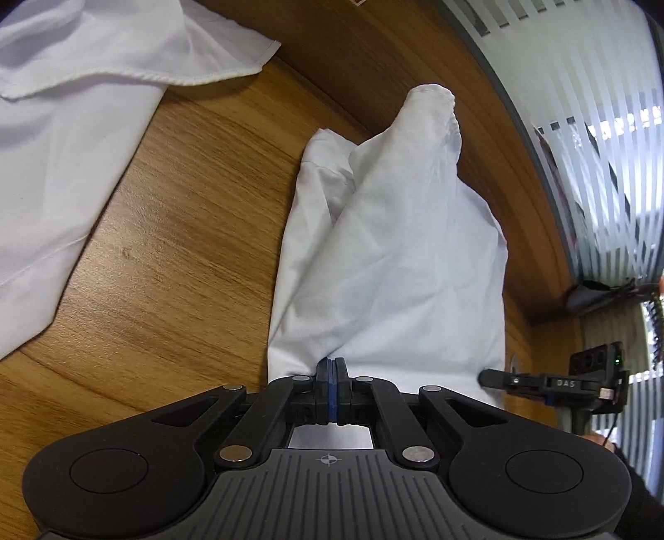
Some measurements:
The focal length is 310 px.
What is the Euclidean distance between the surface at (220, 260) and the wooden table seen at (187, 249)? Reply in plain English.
They're about 1.8 cm apart.
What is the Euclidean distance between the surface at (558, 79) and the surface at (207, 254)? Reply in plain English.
They're about 32.5 cm apart.
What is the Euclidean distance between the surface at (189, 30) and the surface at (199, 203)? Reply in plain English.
They're about 11.6 cm apart.
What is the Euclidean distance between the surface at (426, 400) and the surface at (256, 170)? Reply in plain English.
They're about 15.4 cm apart.
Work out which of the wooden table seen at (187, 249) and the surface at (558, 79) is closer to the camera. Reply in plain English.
Pretty sure it's the wooden table seen at (187, 249).
